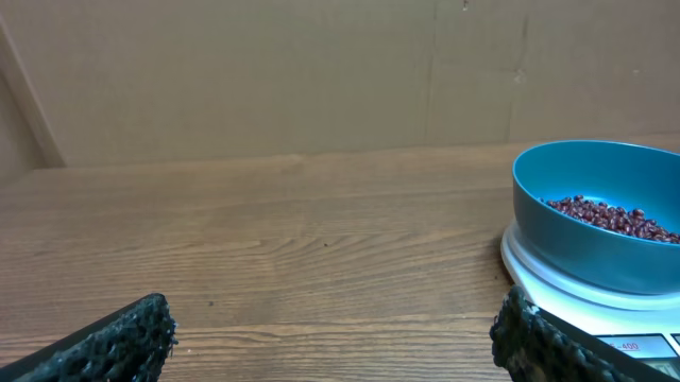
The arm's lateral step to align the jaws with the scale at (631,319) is 220 millimetres right.
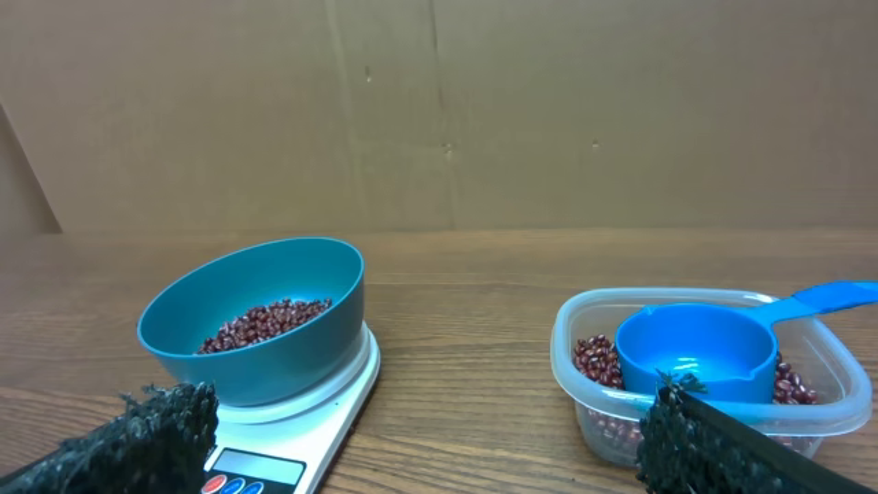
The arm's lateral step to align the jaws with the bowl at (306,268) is 123 millimetres left.
